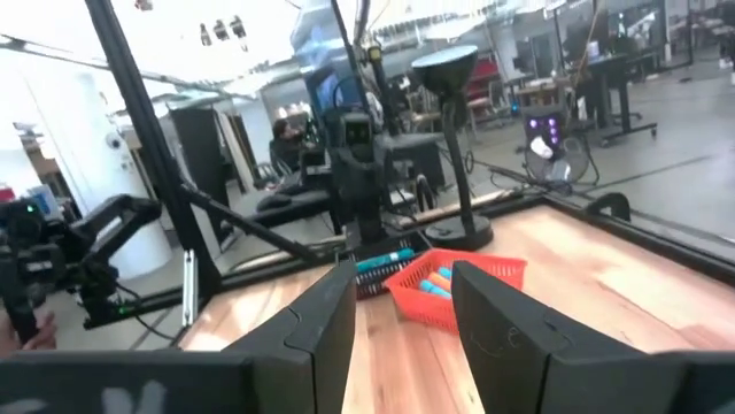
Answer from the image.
### In the left-right direction, how far is the orange bin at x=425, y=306 from the fingers? Reply in plain English.
Looks like 5.8cm right.

### From the gripper's perspective, how far above or below its aim is the orange bin? Reply in plain English.
Shift 21.8cm down to line up.

### Along the approach axis, how far is the orange bin ahead of the jaws? Reply in plain English.
About 29.1cm, forward only.

